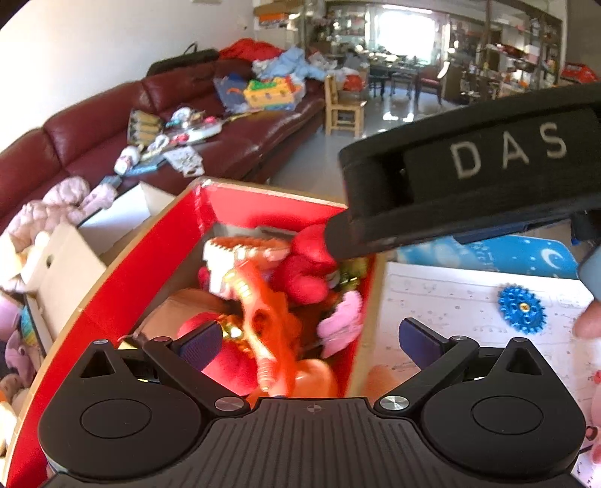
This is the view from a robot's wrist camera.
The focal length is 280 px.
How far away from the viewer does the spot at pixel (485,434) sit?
Around 4 cm.

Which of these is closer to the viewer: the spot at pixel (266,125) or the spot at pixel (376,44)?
The spot at pixel (266,125).

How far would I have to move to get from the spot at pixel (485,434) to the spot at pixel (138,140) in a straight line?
Around 159 cm.

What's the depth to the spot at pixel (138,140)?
Around 116 cm.

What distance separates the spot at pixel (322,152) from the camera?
Around 221 cm.

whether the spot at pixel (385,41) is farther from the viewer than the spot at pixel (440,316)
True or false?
True.

